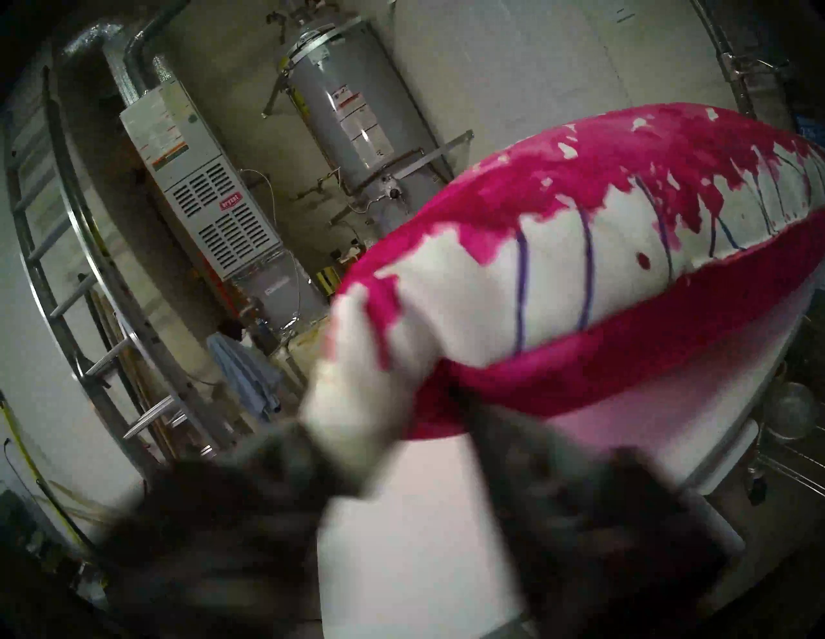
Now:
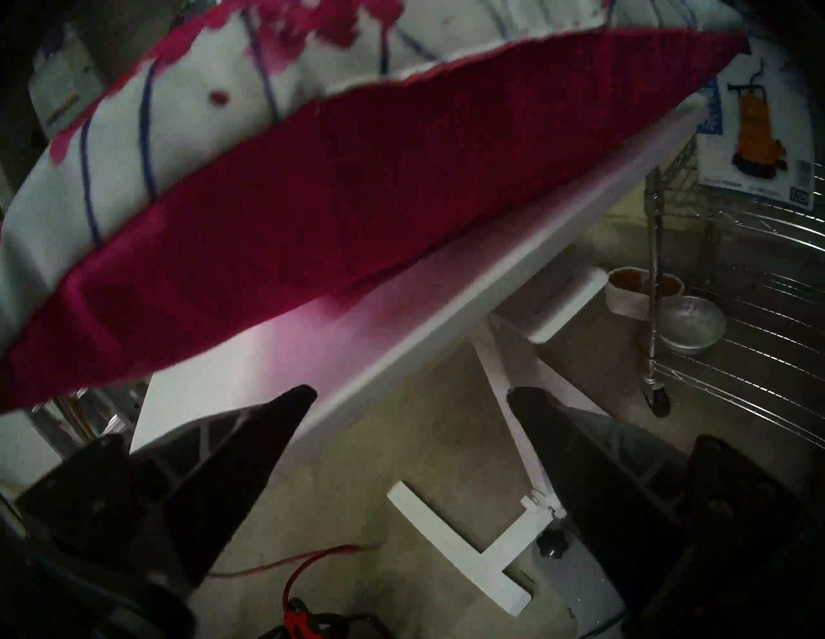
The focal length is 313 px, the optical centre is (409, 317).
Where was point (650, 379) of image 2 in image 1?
[752, 468]
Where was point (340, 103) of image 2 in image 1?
moved
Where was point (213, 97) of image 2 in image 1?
moved
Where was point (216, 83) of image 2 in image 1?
moved
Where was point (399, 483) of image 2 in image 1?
hidden
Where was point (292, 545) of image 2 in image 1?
hidden
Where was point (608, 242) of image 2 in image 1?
hidden
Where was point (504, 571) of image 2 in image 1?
out of view
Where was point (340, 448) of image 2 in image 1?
hidden
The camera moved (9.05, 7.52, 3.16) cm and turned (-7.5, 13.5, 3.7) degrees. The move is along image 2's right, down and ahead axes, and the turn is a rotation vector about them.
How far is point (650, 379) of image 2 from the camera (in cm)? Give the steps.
In image 1: (752, 468)
Lens distortion: too large to triangulate
Estimated depth ≈ 70.8 cm
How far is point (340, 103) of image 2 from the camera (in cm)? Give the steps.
In image 1: it moved, so can't triangulate
Estimated depth ≈ 9.2 cm
